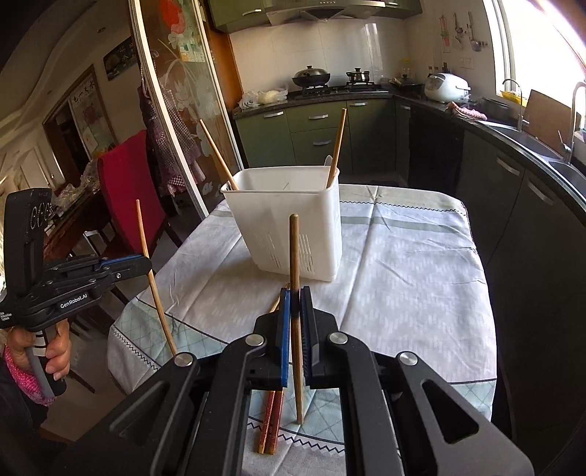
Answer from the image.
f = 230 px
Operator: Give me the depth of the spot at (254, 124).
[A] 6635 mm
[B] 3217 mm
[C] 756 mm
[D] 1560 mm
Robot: D
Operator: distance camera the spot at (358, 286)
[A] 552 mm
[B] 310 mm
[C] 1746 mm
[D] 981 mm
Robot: B
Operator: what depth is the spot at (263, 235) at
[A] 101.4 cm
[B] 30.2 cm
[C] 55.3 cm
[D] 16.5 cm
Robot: B
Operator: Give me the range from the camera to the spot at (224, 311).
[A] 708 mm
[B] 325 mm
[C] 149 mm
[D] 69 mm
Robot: B
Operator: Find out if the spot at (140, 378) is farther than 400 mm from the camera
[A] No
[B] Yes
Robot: A
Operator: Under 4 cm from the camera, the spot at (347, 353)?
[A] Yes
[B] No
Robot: B
